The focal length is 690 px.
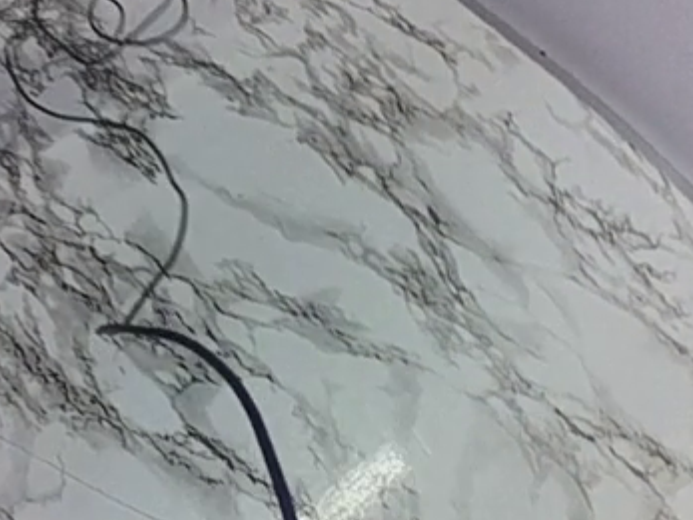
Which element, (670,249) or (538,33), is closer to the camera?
(670,249)

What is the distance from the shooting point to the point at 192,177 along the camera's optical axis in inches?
16.79

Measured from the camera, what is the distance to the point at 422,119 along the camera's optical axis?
1.593 ft

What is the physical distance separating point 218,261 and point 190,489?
0.13 metres

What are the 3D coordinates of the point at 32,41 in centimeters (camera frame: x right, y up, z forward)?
(-23.9, 17.1, 47.5)

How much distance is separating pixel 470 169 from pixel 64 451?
31.4cm

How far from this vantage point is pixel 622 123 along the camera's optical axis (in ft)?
1.72

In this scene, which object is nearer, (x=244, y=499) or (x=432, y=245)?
(x=244, y=499)

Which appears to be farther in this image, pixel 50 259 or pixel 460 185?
pixel 460 185

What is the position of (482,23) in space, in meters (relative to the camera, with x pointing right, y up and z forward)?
(0.117, 0.203, 0.562)

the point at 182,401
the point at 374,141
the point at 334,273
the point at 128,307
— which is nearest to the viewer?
the point at 182,401

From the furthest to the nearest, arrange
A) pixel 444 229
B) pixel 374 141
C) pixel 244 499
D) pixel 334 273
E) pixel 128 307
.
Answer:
pixel 374 141
pixel 444 229
pixel 334 273
pixel 128 307
pixel 244 499

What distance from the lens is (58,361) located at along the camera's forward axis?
34.8cm

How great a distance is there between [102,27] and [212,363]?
11.59 inches

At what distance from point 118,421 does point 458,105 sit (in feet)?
1.07

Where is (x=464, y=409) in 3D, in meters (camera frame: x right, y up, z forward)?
(0.065, -0.082, 0.371)

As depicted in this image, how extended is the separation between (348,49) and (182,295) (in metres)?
0.24

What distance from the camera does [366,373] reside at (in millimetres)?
374

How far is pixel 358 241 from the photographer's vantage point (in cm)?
41.9

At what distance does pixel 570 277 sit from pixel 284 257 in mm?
184

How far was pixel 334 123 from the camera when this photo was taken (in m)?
0.47

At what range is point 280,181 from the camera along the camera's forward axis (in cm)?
43.5

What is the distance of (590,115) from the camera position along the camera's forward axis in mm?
521
